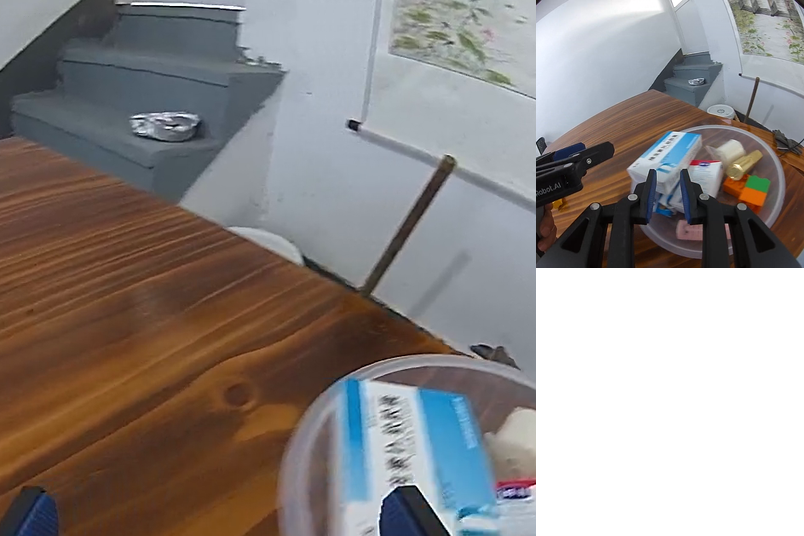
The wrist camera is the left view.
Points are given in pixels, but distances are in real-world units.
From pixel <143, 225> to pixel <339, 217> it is 3.4 ft.
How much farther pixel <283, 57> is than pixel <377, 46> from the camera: 0.7 ft.
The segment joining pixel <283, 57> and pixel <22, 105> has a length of 3.3 ft.
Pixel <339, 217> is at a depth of 4.8 ft.
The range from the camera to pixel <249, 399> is 1.0 ft.
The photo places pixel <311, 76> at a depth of 4.6 ft.
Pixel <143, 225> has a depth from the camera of 1.6 ft.
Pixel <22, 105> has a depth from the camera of 5.7 ft.
